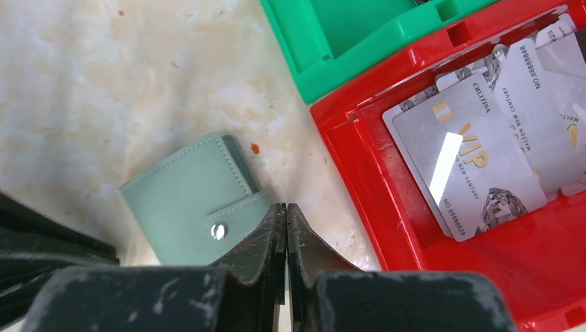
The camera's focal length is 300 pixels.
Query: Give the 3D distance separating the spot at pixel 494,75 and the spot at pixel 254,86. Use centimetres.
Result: approximately 13.8 centimetres
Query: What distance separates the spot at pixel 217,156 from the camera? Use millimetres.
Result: approximately 181 millimetres
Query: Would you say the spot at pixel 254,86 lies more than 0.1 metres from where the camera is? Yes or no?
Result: yes
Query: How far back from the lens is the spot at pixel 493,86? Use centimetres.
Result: approximately 16.6 centimetres
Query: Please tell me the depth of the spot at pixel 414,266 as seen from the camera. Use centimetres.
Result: approximately 14.8 centimetres
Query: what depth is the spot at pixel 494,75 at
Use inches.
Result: approximately 6.5 inches
